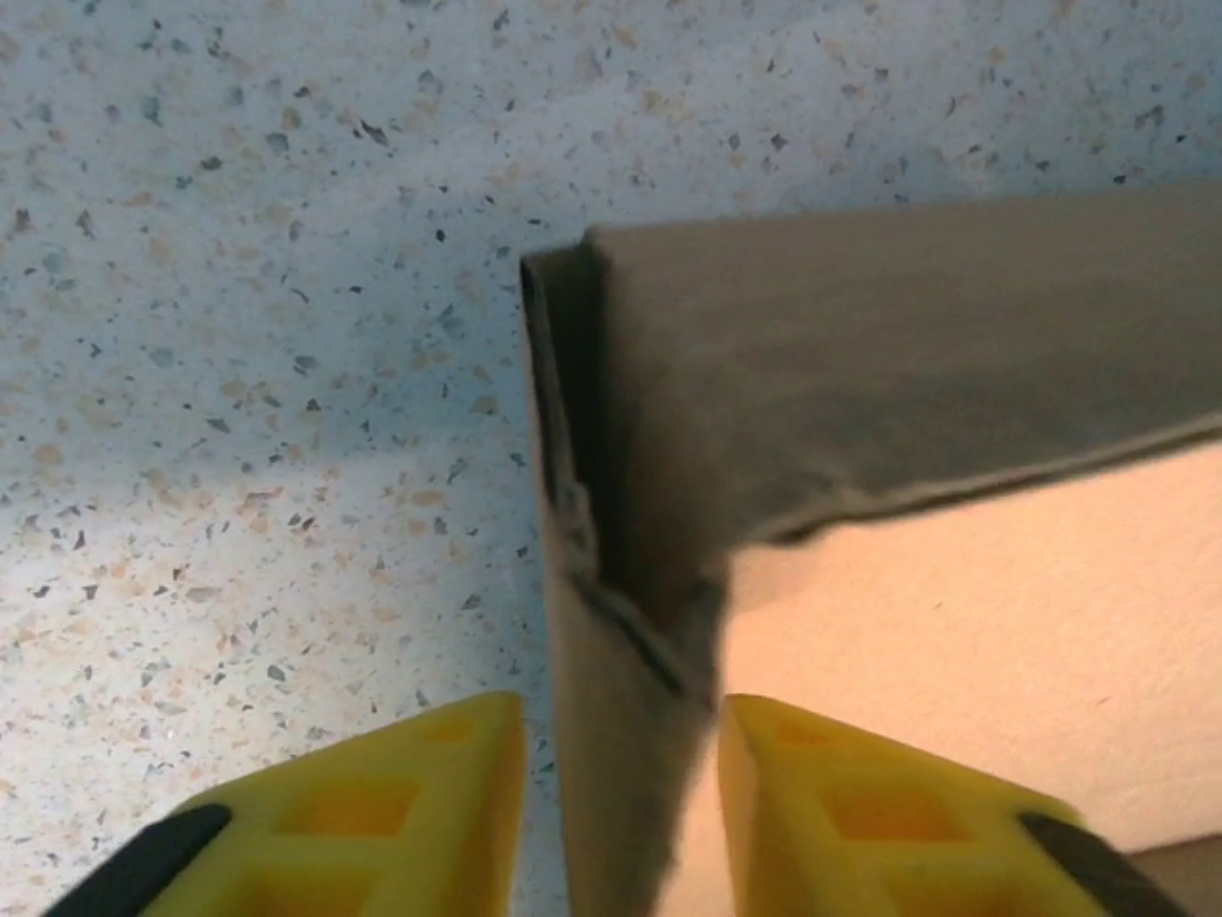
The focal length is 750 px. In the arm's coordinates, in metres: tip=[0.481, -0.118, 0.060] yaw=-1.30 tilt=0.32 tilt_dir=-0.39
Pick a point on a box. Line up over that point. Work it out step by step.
Box: pixel (1012, 553)
Spot straight below the gripper: (574, 593)
Error right in the image ~ 0.083 m
Error up in the image ~ 0.005 m
Image right, in the arm's axes = (cos(yaw), sin(yaw)) = (cos(-1.30), sin(-1.30)) = (0.267, -0.964)
Image up, in the arm's axes = (-sin(yaw), cos(yaw)) = (0.964, 0.267)
Move = error right * image right + error up * image up = 0.083 * (0.267, -0.964) + 0.005 * (0.964, 0.267) = (0.027, -0.079) m
Goal = tip + move = (0.481, -0.118) + (0.027, -0.079) = (0.508, -0.197) m
Distance to move = sqrt(0.027**2 + (-0.079)**2) = 0.083 m
Lined up to begin with (within 0.02 m)? 0.083 >= 0.02, so no
